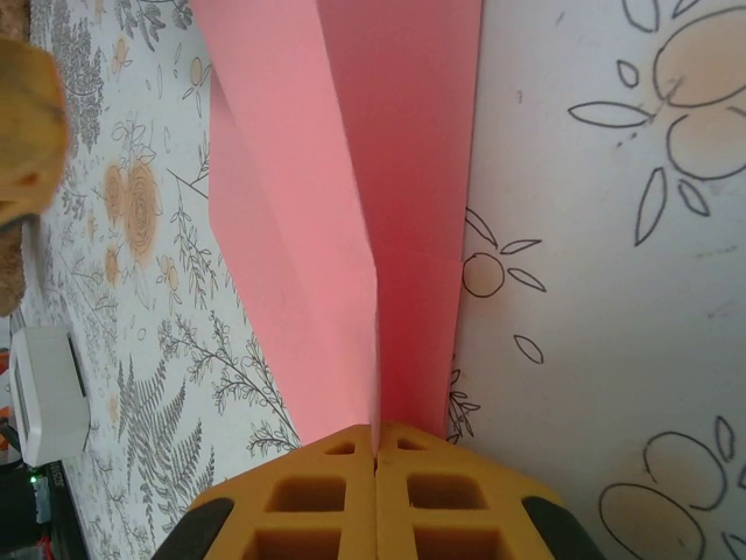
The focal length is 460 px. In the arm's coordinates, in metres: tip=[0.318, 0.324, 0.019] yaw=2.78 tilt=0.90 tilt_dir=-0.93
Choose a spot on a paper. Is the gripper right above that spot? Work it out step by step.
Paper: at (386, 175)
Spot straight below the gripper: (395, 439)
Gap right in the picture ≈ 0.007 m
Gap up in the picture ≈ 0.054 m
Picture right, in the arm's axes = (cos(yaw), sin(yaw)) = (cos(2.78), sin(2.78)) = (-0.935, 0.354)
Picture up, in the arm's axes = (-sin(yaw), cos(yaw)) = (-0.354, -0.935)
Move = gap right × picture right + gap up × picture up = 0.007 × (-0.935, 0.354) + 0.054 × (-0.354, -0.935) = (-0.026, -0.048) m
Goal = tip + move = (0.318, 0.324) + (-0.026, -0.048) = (0.292, 0.276) m
Length of the move = √((-0.026)² + (-0.048)²) = 0.055 m
Lined up (within 0.02 m)? 0.055 ≥ 0.02, so no
